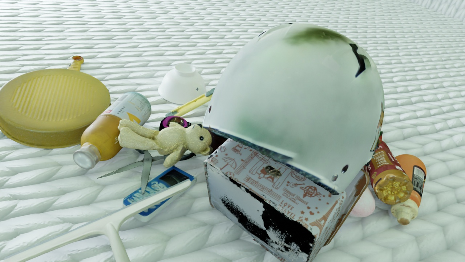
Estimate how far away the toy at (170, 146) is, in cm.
55.3
